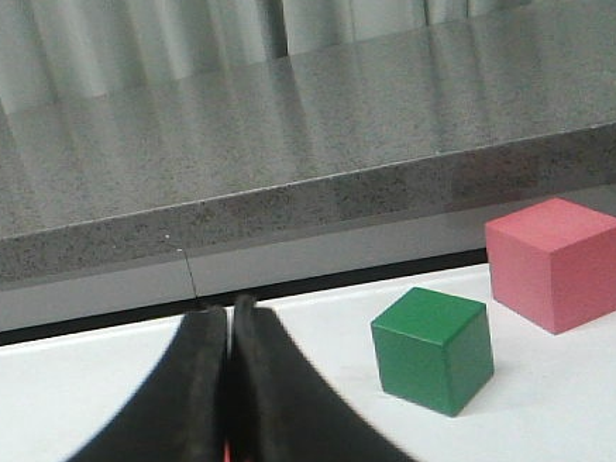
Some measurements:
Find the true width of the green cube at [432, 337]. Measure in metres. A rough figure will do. 0.07 m
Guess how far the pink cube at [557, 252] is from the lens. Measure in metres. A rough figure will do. 0.43 m
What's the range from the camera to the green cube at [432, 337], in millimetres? 387 mm
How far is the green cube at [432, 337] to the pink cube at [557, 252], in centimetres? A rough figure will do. 11 cm
